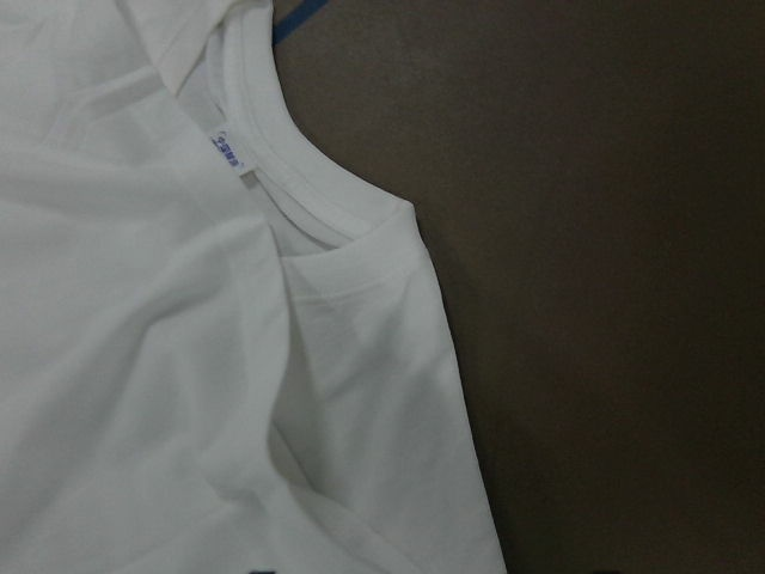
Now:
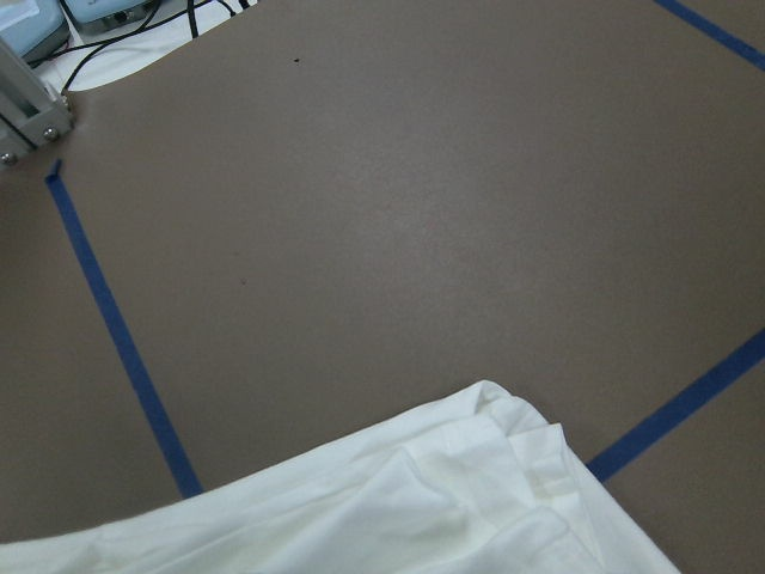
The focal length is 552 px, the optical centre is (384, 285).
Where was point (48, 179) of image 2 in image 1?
out of view
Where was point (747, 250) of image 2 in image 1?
out of view
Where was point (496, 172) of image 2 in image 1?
out of view
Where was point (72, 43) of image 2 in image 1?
out of view
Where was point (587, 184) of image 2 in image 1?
out of view
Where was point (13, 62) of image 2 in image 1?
out of view
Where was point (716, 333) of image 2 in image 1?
out of view
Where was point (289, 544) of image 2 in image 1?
out of view
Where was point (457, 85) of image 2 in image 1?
out of view
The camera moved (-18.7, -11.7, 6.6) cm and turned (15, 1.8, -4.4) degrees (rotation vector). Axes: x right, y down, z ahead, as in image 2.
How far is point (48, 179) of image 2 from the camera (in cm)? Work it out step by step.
Match in image 1: out of view, so can't triangulate
Estimated depth ≈ 37.9 cm
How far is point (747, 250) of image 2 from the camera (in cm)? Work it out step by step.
Match in image 1: out of view, so can't triangulate
Estimated depth ≈ 27.5 cm
